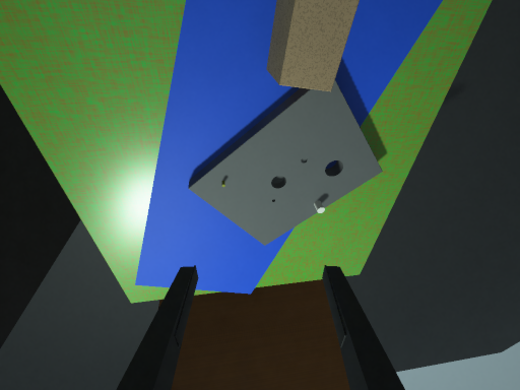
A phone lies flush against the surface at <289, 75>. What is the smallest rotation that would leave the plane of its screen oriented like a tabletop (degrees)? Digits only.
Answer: 0
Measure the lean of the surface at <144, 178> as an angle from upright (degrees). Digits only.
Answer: 90
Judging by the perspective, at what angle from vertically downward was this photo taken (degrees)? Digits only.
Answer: 39
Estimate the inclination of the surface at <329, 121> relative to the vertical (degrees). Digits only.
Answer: 90
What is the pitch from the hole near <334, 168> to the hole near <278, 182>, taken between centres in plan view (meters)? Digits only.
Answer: 0.078
